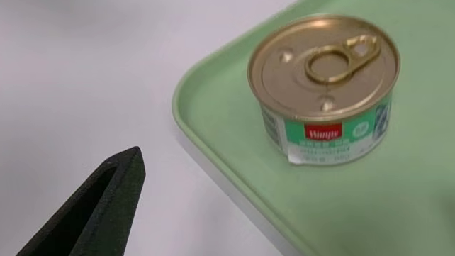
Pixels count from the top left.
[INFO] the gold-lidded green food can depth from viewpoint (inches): 8.0
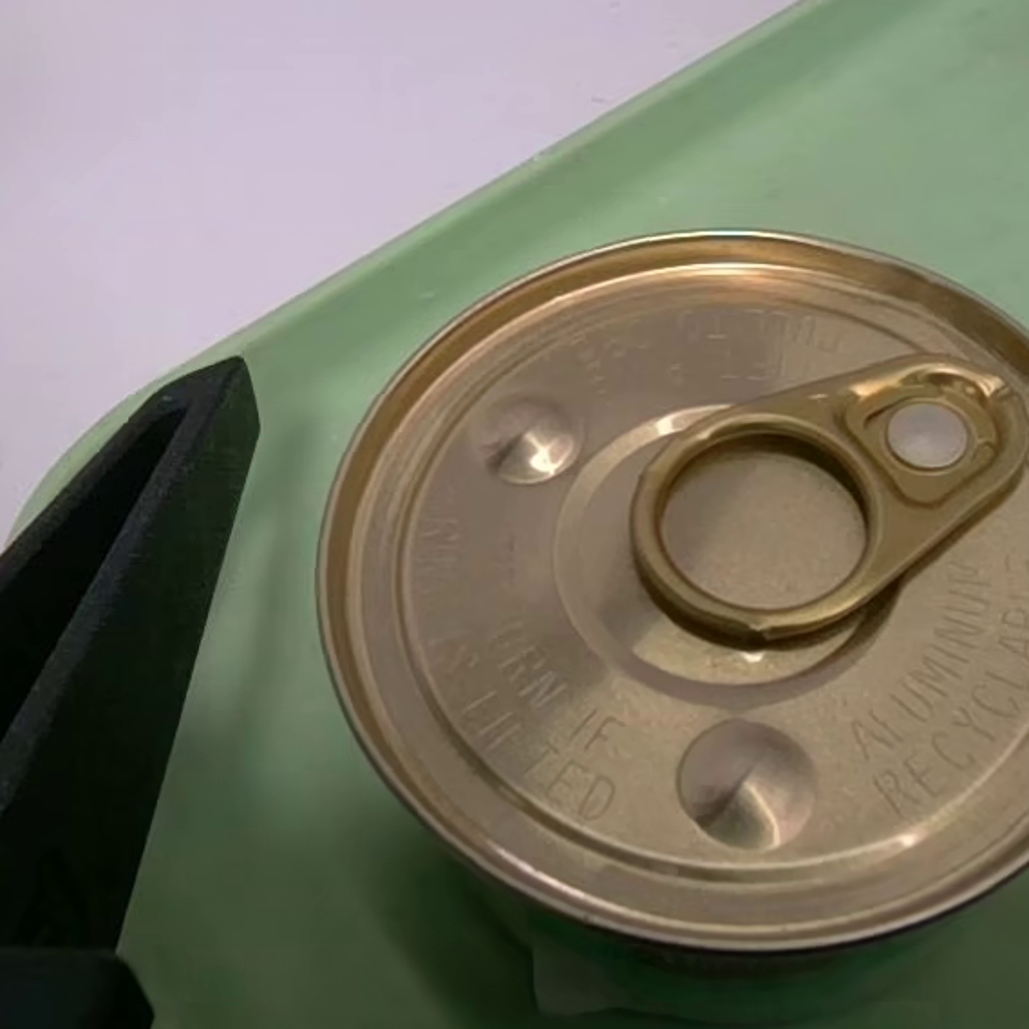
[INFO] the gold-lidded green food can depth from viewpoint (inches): 3.4
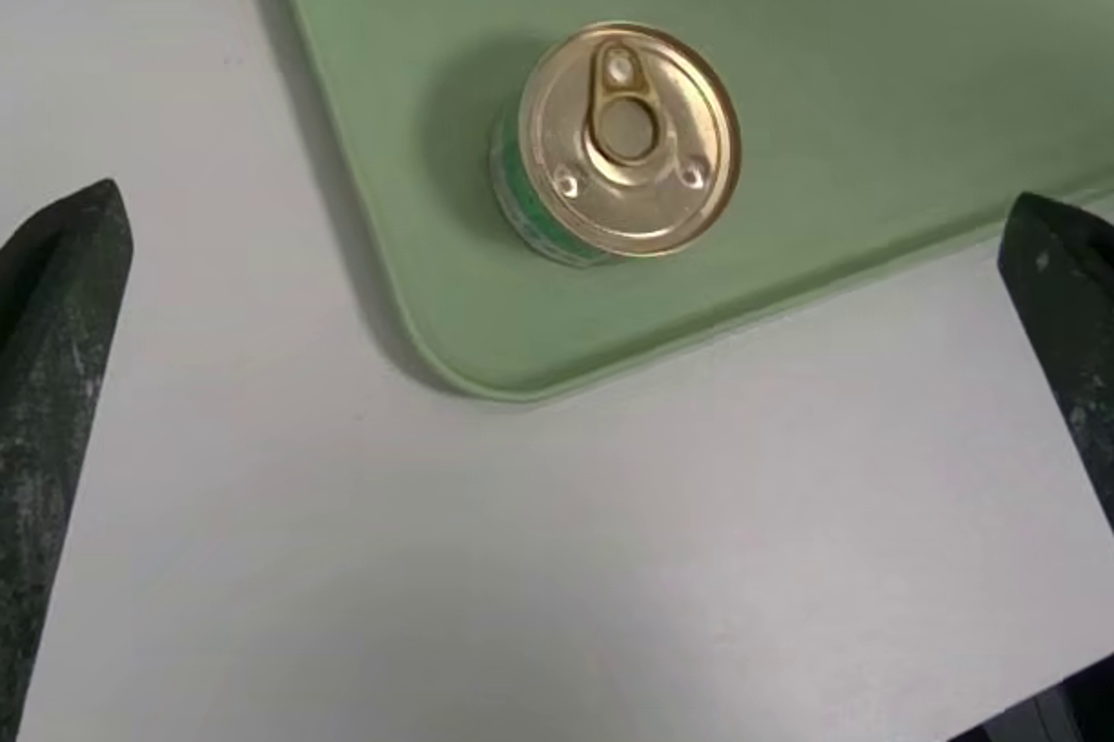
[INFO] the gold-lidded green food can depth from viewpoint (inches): 12.6
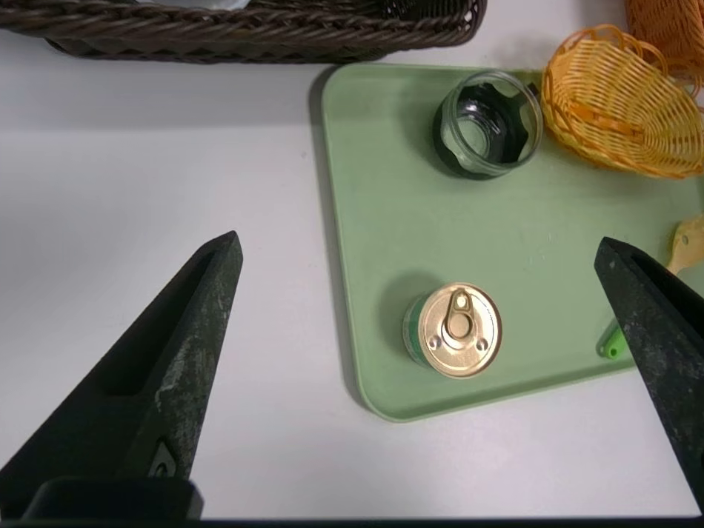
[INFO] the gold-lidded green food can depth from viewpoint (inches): 13.0
